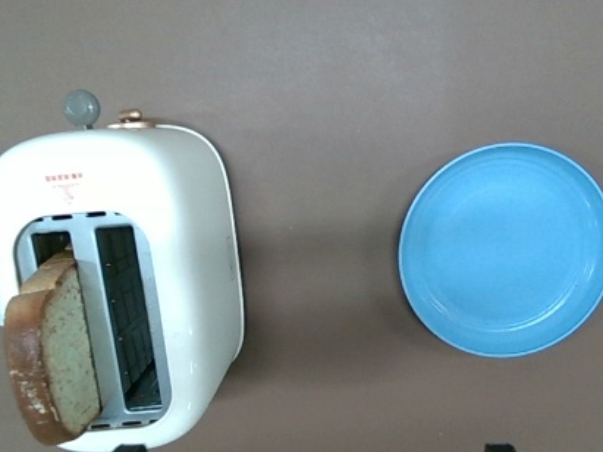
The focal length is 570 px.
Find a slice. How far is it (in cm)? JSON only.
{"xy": [47, 348], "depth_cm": 32.2}
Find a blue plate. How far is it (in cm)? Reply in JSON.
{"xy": [506, 250], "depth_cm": 53.2}
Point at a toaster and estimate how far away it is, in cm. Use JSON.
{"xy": [132, 194], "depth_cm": 36.0}
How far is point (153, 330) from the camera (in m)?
0.38
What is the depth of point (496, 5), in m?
0.50
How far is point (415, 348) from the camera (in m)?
0.55
